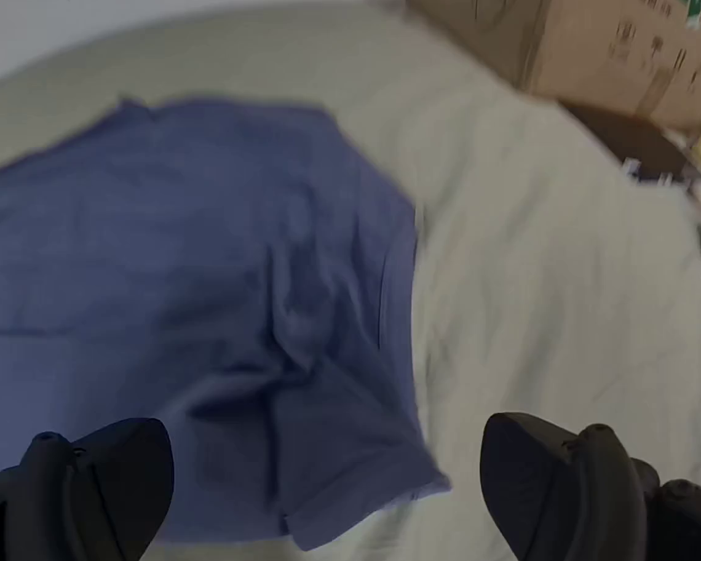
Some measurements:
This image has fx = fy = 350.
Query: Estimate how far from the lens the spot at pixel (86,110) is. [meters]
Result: 0.334 m
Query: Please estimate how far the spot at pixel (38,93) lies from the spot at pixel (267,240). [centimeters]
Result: 61.7 cm
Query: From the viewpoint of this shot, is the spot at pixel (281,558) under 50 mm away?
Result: No
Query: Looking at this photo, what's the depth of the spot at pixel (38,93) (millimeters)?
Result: 400 mm
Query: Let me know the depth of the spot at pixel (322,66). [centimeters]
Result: 39.2 cm
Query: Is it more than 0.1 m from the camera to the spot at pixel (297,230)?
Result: Yes
